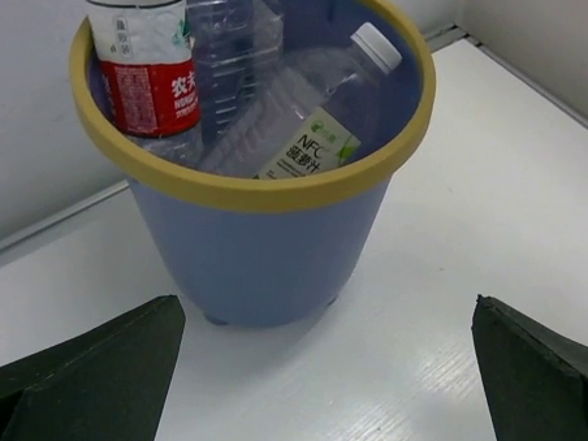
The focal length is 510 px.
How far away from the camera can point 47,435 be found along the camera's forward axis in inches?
3.42

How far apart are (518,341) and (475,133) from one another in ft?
2.24

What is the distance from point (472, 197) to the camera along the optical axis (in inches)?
26.03

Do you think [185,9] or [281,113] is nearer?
[185,9]

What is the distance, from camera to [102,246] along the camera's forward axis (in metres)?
0.60

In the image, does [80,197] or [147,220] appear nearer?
[147,220]

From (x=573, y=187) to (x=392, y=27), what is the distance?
16.62 inches

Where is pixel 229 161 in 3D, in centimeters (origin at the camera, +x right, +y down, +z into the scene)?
(-4.9, -4.5, 40.4)

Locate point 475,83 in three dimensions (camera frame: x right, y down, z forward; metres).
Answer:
(0.290, -0.219, 0.800)

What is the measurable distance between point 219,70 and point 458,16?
697 mm

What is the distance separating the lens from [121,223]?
2.024ft

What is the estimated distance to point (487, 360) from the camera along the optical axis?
0.13m

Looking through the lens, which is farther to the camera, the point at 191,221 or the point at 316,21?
the point at 316,21

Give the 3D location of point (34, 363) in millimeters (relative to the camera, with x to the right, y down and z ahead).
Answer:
(-48, 27, 99)

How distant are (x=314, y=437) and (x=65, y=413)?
0.43 metres

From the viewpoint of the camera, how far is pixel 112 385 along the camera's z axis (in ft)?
0.36

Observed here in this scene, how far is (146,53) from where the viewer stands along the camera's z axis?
1.143 ft

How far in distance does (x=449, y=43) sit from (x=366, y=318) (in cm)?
56.6

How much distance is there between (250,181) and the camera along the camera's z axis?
0.31 m

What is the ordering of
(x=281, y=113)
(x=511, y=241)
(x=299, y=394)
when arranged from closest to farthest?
(x=281, y=113) < (x=299, y=394) < (x=511, y=241)

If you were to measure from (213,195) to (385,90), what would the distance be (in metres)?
0.16

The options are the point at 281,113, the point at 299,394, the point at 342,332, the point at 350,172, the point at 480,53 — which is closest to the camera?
the point at 350,172

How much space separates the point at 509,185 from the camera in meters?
0.68
